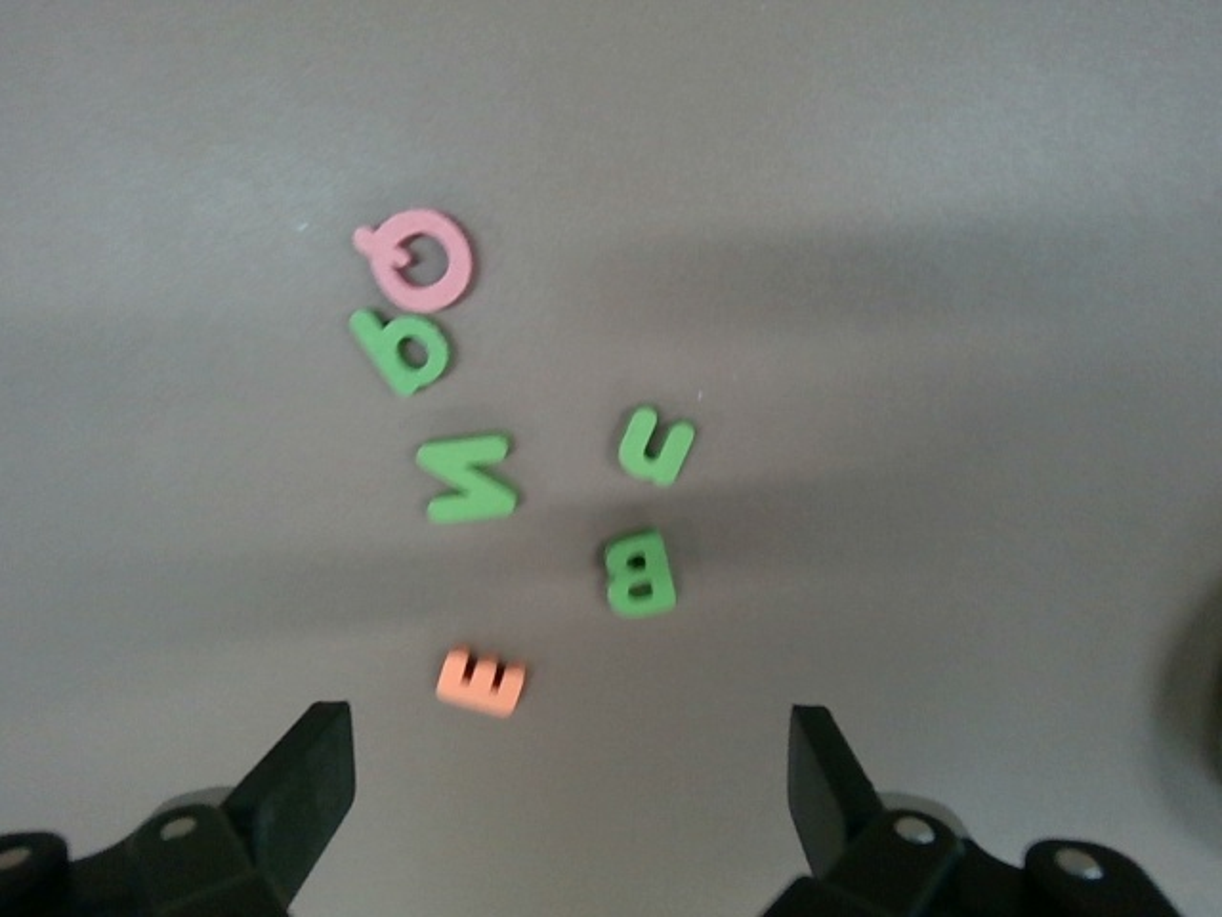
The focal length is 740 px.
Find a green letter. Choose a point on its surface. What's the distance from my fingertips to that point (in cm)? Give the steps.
Where the fingertips would meet: at (570, 746), depth ≈ 16.4 cm
Green letter: at (451, 459), depth ≈ 26.6 cm
Forward = object depth - fingertip depth = 26.6 - 16.4 = 10.2 cm
Right of the fingertips ≈ -4.9 cm
Down from the fingertips ≈ -6.5 cm
Straight-line distance = √(forward² + right² + down²) = √(10.2² + (-4.9)² + (-6.5)²) = 13.0 cm
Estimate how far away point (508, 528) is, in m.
0.282
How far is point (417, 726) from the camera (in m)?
0.306
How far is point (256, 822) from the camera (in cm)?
11.4
